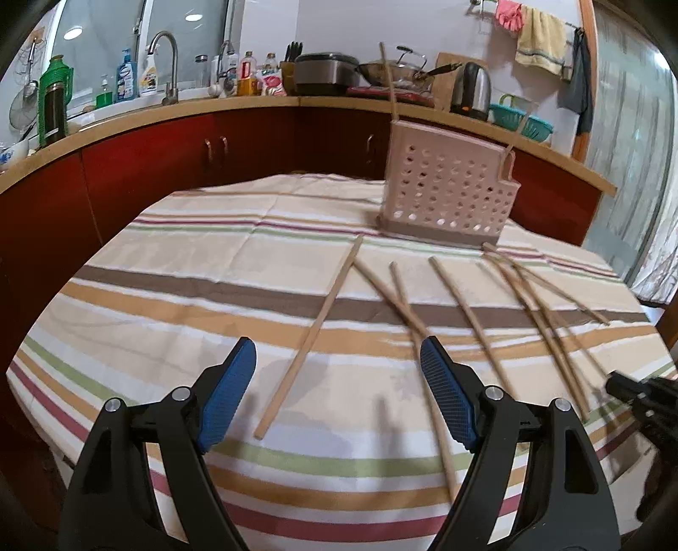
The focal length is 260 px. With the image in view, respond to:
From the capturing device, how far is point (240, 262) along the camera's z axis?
262 millimetres

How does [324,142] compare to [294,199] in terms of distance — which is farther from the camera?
[324,142]

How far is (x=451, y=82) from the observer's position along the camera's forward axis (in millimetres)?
880

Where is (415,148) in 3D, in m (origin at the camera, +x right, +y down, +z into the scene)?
(0.085, -0.140, 0.261)

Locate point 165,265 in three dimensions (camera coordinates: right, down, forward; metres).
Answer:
(-0.196, -0.010, 0.248)

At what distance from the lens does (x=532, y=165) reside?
535mm

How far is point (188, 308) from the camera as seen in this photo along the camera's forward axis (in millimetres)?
202

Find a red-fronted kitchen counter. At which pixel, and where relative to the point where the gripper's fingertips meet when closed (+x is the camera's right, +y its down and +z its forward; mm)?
(254, 140), offset (-282, -480, 629)

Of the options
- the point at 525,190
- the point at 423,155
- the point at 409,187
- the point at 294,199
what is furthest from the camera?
the point at 525,190

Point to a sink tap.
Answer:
(175, 66)

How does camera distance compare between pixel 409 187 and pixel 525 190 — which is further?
pixel 525 190

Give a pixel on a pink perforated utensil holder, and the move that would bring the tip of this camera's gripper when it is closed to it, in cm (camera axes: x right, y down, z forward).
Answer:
(447, 198), offset (13.2, -12.7, 16.0)

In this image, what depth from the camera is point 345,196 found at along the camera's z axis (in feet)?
1.518

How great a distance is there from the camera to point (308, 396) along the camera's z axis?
155 millimetres

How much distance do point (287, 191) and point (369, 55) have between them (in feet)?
3.975

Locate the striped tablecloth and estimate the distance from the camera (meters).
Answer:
(190, 271), 0.243 meters

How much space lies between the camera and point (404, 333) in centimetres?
20.4

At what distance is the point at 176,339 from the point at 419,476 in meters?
0.198

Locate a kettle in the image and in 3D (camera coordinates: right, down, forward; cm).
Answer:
(473,90), at (44.5, -60.7, 62.2)

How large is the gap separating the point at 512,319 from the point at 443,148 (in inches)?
7.89

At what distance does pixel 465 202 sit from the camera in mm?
291

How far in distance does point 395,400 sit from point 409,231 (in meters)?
0.224
